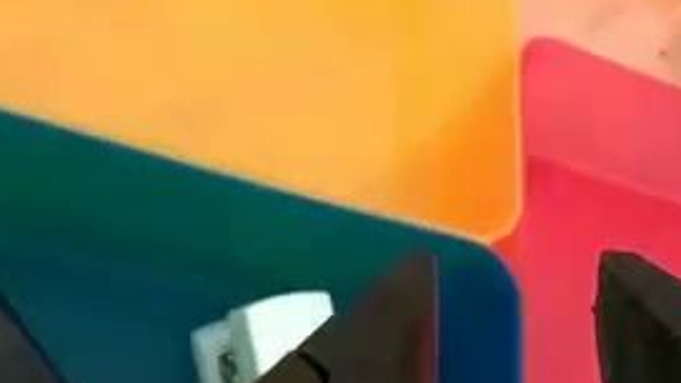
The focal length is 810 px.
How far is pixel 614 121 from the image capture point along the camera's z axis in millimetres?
361

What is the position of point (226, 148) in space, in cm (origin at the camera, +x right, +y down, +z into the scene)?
(-4.4, -1.7, 32.7)

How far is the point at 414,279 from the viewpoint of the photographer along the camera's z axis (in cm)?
9.5

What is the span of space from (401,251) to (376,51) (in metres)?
0.14

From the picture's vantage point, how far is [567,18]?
443mm

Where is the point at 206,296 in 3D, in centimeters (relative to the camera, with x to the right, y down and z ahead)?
(-4.6, 3.6, 29.4)

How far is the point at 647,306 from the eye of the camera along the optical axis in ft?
0.28

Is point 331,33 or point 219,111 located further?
point 331,33

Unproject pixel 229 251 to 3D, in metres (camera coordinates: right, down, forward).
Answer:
(-0.036, 0.019, 0.275)

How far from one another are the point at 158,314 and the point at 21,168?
0.233ft

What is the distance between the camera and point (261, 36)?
0.36 metres

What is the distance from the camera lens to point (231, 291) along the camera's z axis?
29.4 centimetres

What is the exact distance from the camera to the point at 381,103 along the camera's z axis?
1.200ft

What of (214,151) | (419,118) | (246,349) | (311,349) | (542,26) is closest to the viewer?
(311,349)

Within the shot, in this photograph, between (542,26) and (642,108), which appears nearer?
(642,108)

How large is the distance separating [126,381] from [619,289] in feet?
0.70

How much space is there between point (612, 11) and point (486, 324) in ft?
0.88

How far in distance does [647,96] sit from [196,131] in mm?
194

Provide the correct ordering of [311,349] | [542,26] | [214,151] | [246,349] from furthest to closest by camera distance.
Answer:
[542,26] → [214,151] → [246,349] → [311,349]

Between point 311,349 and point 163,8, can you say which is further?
point 163,8

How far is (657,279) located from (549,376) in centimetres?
25.4

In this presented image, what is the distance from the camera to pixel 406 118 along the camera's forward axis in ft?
1.20

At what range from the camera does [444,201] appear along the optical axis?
1.095 ft
